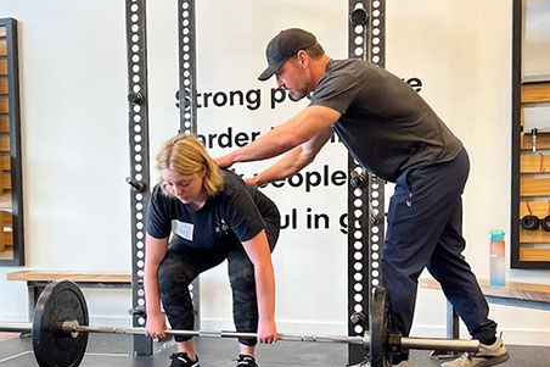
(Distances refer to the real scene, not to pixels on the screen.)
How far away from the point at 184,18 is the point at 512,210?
2.25 metres

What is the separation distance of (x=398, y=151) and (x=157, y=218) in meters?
0.96

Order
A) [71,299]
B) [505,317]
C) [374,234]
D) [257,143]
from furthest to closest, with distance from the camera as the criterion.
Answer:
[505,317], [374,234], [71,299], [257,143]

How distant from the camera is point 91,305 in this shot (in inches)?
162

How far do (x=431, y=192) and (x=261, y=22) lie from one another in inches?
82.7

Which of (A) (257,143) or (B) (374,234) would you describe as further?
(B) (374,234)

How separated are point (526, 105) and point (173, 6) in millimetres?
2365

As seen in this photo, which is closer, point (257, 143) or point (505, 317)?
point (257, 143)

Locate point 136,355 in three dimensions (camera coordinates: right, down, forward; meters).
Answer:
(-0.67, 0.83, 2.78)

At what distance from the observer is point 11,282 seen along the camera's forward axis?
423cm

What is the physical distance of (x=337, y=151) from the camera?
12.1 ft

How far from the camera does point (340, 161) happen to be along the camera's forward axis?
367 centimetres

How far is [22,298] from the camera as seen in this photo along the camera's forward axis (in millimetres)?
4231

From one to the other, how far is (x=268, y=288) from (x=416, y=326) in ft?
6.16

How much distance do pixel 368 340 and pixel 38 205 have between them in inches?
119

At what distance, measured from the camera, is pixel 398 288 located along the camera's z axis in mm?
2097

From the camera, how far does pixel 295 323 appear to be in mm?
3762

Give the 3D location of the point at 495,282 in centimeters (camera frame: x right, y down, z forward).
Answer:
(122, 54, 318)

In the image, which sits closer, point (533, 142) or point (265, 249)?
point (265, 249)

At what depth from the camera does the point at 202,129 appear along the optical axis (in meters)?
3.87

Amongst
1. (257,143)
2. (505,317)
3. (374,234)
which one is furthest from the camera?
(505,317)

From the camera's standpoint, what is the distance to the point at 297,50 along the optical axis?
2.15 m

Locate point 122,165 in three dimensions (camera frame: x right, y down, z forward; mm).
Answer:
(-1082, -130, 4026)
